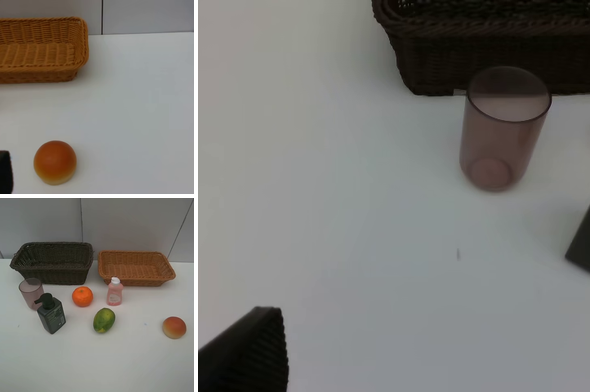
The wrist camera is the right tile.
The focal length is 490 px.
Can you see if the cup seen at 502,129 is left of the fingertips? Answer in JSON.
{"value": false}
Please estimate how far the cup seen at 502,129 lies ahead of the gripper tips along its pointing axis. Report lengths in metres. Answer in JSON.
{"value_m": 0.273}
